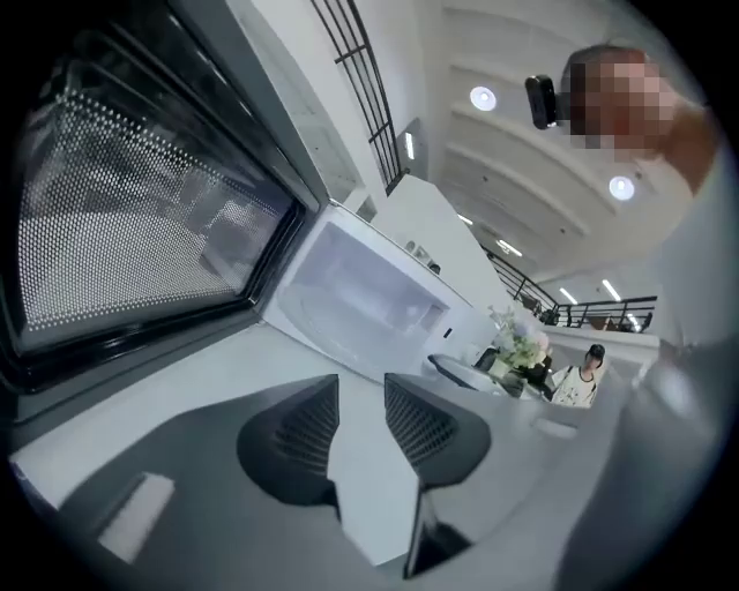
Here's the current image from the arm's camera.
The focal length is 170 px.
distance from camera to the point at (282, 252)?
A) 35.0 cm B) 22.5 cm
B)
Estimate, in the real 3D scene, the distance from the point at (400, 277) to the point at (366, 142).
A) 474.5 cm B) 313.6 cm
B)
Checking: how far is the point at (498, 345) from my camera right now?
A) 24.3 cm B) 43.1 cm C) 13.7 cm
B)
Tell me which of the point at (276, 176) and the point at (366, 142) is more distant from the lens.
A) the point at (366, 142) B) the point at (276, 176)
A)
